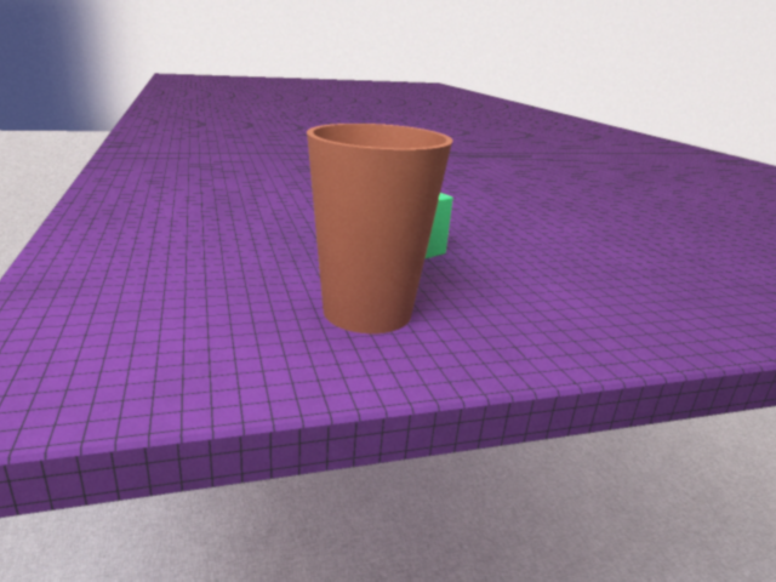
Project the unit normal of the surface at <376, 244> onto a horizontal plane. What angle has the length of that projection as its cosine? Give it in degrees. 6 deg
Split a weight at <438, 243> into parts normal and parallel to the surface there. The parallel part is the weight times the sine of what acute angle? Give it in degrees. 90 deg
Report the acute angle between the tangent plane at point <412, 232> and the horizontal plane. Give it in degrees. 84 deg
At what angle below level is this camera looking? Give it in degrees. 25 deg
